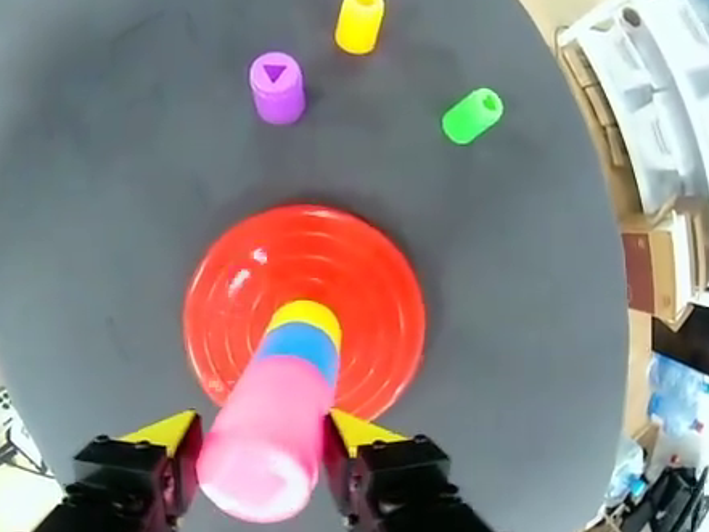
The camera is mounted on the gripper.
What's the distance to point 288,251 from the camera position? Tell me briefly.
21.5 centimeters, roughly.

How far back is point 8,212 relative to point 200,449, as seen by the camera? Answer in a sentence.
Point 8,212 is 10.2 centimeters farther back.

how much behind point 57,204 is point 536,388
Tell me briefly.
Something like 7.1 centimeters.

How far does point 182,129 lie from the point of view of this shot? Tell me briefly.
Depth: 21.8 centimeters.

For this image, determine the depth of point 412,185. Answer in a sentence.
I'd say 24.6 centimeters.

